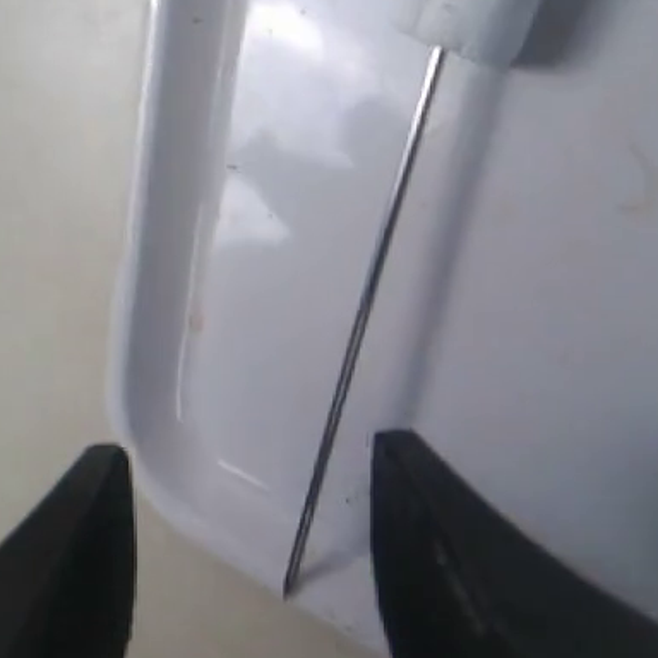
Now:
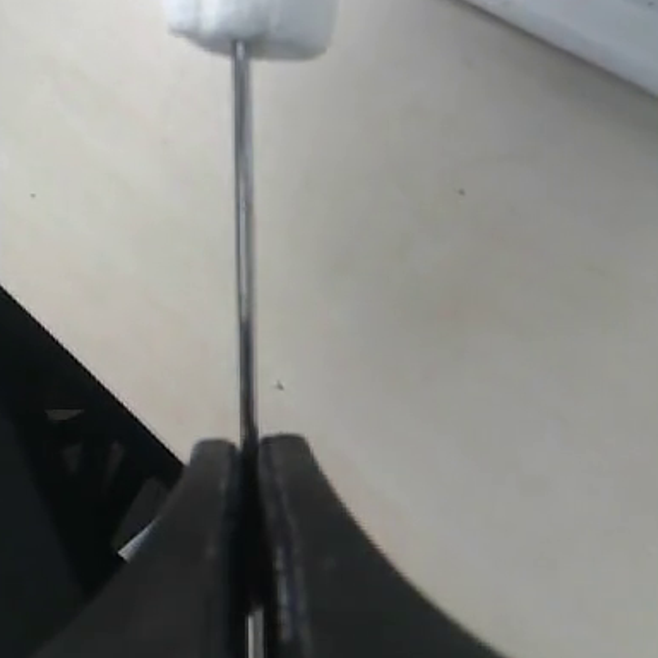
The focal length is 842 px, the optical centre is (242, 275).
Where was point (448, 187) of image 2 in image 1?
out of view
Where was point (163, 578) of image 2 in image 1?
on the gripper
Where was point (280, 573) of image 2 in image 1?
on the gripper
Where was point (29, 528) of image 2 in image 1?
out of view
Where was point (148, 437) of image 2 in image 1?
out of view
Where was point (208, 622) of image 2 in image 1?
on the gripper
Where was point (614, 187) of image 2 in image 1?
out of view
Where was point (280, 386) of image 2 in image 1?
out of view
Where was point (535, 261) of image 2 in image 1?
out of view
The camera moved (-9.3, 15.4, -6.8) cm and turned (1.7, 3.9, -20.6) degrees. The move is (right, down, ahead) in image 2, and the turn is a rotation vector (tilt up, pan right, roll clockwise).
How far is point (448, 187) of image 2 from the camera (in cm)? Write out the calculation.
Same point in image 1: out of view, so can't triangulate
Depth by eye: about 26.0 cm
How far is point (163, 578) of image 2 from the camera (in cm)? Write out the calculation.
Same point in image 1: it moves with the camera, so can't triangulate
Depth by eye: about 8.1 cm
